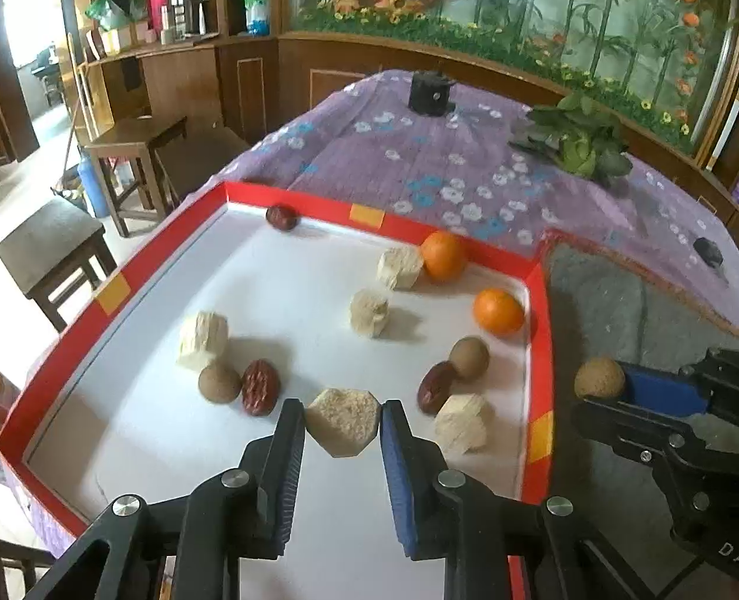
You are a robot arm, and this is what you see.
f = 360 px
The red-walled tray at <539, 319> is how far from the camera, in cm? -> Roughly 21.6 centimeters from the viewpoint.
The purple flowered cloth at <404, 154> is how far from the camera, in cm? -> Roughly 39.2 centimeters from the viewpoint.
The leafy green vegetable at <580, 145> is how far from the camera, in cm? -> Roughly 39.9 centimeters from the viewpoint.
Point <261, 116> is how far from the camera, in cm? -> Roughly 135.3 centimeters from the viewpoint.
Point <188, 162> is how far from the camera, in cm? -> Roughly 95.3 centimeters from the viewpoint.
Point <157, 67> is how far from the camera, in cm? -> Roughly 109.6 centimeters from the viewpoint.
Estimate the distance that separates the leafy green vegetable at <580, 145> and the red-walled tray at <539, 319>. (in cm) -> It comes to 33.8 centimeters.
